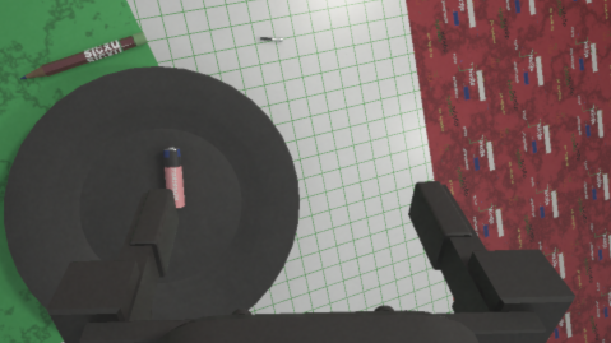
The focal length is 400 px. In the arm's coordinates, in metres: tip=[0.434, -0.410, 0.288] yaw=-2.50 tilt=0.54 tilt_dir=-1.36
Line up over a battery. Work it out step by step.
Battery: at (174, 174)
Where the gripper would land: (222, 152)
Error right in the picture ≈ -0.044 m
Error up in the picture ≈ -0.015 m
Picture right, in the arm's axes = (cos(yaw), sin(yaw)) = (cos(-2.50), sin(-2.50)) = (-0.801, -0.598)
Picture up, in the arm's axes = (-sin(yaw), cos(yaw)) = (0.598, -0.801)
Move = error right × picture right + error up × picture up = -0.044 × (-0.801, -0.598) + (-0.015) × (0.598, -0.801) = (0.026, 0.038) m
Goal = tip + move = (0.434, -0.410) + (0.026, 0.038) = (0.460, -0.372) m
Length of the move = √(0.026² + 0.038²) = 0.046 m
Lined up already (within 0.02 m)? 0.046 ≥ 0.02, so no
